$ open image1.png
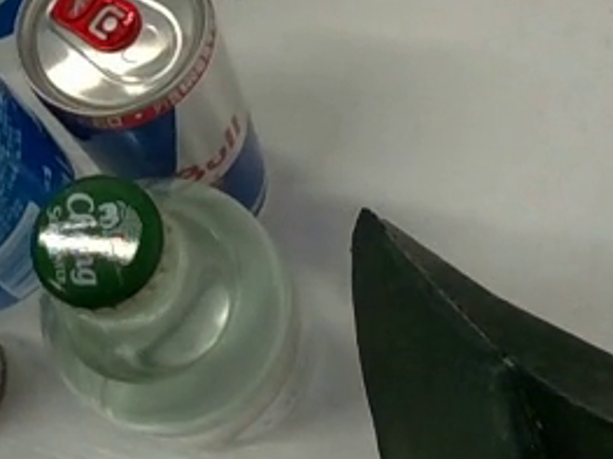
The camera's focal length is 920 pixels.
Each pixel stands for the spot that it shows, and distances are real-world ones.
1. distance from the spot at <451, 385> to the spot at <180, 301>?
around 3.9 in
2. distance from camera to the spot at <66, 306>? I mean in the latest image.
around 7.4 in
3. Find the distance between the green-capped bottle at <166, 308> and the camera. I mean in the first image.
around 7.4 in
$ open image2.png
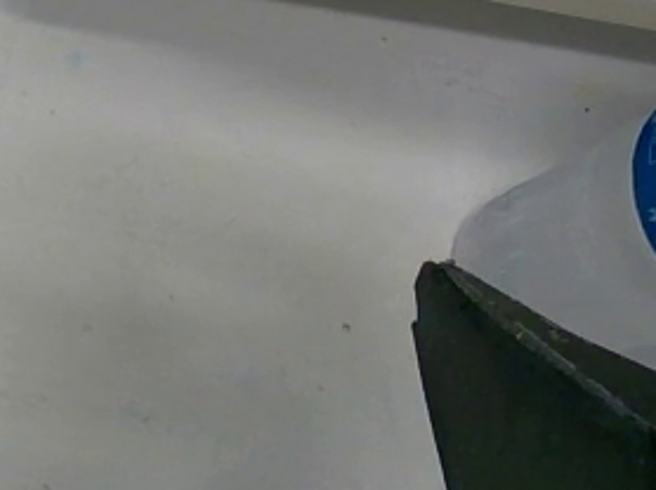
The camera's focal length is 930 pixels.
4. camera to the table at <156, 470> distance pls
around 11.1 in
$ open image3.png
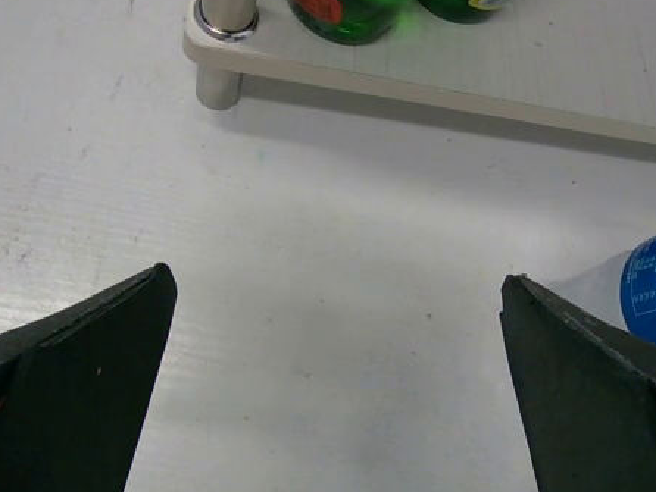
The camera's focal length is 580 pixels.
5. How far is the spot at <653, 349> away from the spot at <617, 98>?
around 10.7 in
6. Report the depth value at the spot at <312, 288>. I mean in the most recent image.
around 12.2 in
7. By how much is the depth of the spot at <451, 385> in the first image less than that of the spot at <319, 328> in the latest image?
8.0 in
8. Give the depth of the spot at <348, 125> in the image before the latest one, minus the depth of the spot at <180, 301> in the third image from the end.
6.0 in
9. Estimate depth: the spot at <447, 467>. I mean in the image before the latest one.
around 5.5 in
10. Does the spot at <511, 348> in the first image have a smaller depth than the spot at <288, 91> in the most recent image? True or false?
true
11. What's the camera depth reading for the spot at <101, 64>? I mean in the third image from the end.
around 8.8 in
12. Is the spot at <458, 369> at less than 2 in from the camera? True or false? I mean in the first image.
false
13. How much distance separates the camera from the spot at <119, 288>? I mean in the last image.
around 5.1 in
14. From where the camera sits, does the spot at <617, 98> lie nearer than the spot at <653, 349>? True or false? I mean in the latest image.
false
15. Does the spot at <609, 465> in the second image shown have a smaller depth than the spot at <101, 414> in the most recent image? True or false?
true
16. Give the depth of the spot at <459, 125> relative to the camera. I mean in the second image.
around 14.2 in
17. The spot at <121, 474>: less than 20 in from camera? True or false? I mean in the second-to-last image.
true
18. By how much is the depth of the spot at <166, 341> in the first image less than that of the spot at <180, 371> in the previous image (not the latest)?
3.7 in
